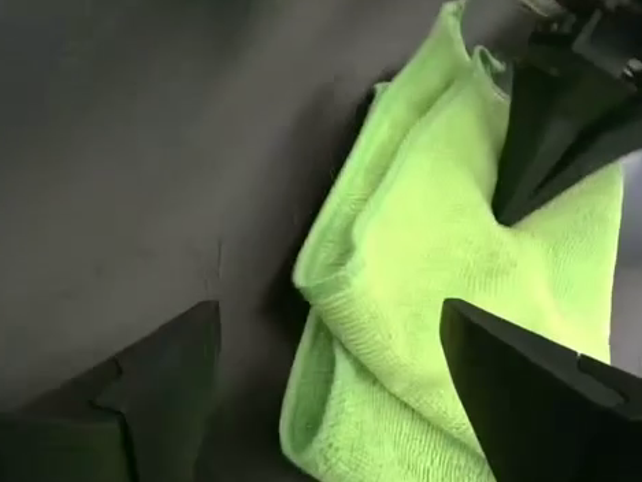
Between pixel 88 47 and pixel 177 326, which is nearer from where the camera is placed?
pixel 177 326

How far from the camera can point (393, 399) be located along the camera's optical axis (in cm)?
16.2

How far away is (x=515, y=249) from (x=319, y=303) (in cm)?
11.4

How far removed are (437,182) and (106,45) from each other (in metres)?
0.149

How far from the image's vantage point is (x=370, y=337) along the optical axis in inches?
6.12

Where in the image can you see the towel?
[441, 296]

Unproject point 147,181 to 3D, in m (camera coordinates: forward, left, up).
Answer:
(0.158, 0.063, 0.022)

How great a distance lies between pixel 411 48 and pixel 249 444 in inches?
9.48

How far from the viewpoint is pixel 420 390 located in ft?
0.530

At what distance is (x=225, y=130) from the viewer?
0.183m

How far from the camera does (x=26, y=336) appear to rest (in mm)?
122

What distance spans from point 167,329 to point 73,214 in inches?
3.17

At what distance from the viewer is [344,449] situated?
0.471ft

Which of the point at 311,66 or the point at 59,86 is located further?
the point at 311,66

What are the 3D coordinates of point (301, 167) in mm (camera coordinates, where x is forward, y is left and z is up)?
(196, 9, 32)

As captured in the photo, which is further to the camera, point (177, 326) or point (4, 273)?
point (4, 273)

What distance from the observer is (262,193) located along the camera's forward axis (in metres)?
0.181

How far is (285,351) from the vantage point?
0.526 ft
